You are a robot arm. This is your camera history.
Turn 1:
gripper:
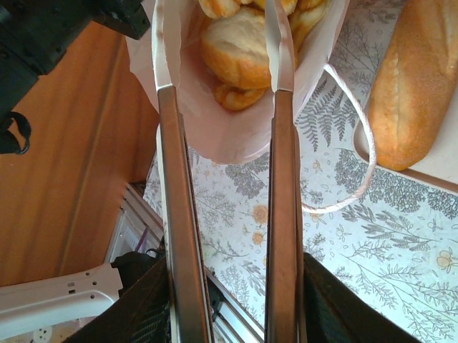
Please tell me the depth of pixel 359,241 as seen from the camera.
33.2 centimeters.
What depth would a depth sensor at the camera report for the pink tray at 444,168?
27.9 centimeters.
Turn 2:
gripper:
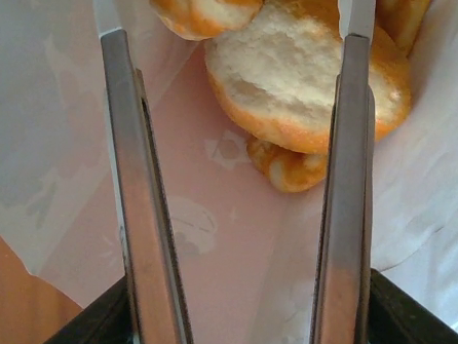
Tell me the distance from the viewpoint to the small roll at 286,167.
25.0 centimeters.
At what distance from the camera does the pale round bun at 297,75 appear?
19.4 centimeters.
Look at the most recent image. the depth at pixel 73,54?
16.7 centimeters.
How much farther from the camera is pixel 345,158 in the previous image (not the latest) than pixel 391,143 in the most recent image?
15.3 centimeters.
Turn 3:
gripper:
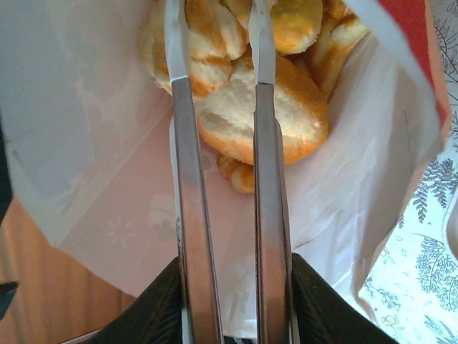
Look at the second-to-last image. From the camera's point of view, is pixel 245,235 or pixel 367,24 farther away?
Pixel 245,235.
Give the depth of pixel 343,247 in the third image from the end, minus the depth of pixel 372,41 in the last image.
15.2 centimeters.
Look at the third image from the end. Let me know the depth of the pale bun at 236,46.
31.8 centimeters.
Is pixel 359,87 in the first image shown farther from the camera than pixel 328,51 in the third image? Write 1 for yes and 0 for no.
1
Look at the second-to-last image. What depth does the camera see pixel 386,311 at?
7.3 centimeters.
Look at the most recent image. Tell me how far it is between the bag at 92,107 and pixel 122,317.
14.5 centimeters.
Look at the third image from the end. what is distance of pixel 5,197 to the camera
56.5 centimeters.
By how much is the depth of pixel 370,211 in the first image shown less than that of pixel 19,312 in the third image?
24.6 centimeters.
